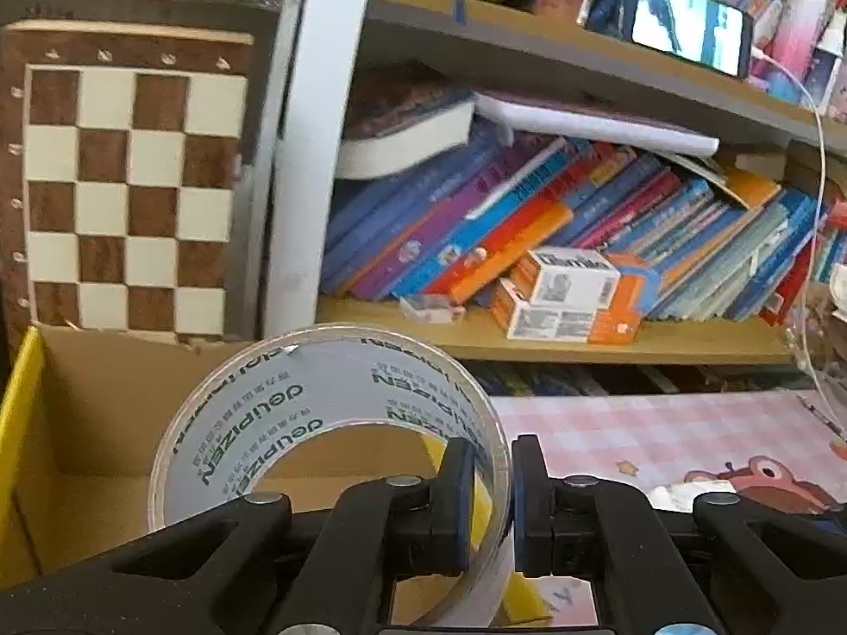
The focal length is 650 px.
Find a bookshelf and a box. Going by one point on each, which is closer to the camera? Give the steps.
Bookshelf: pixel (663, 344), depth: about 68.4 cm
Box: pixel (548, 278), depth: about 58.3 cm
Compare the depths: 58.3 < 68.4
Closer: box
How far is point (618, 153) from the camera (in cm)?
62.2
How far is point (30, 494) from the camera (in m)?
0.262
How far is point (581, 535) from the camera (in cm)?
9.0
